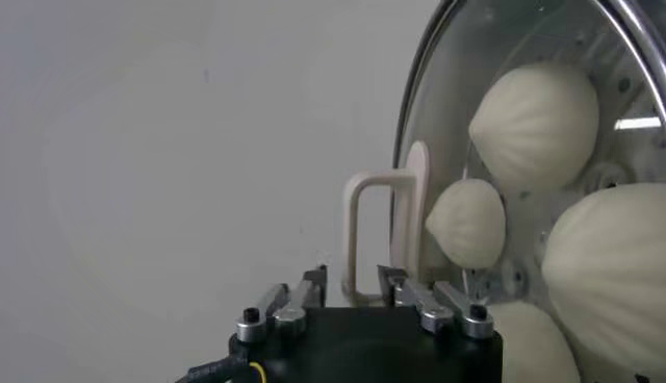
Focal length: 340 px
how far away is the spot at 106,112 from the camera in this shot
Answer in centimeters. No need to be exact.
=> 49 cm.
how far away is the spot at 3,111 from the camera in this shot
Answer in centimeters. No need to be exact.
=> 48 cm.
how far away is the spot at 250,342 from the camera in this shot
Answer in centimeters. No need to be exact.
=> 15 cm.
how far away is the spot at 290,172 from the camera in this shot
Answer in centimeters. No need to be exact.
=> 50 cm.
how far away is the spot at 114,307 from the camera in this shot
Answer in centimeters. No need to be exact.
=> 51 cm.
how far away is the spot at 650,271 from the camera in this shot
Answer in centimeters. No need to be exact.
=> 12 cm.
